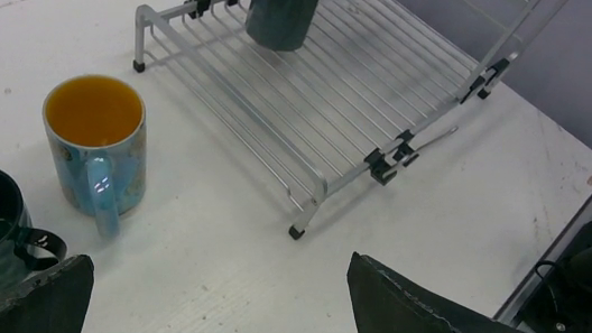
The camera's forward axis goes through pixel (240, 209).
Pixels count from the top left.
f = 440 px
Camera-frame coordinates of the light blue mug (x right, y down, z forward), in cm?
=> [-13.4, -8.8, 40.1]
